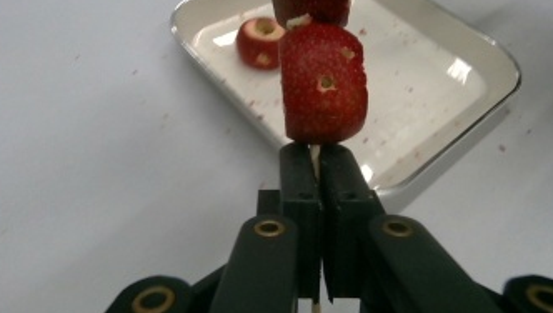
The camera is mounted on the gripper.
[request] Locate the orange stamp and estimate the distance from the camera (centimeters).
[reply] I can't spot any orange stamp.
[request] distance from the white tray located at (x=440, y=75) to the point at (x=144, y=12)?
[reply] 18.0 centimeters
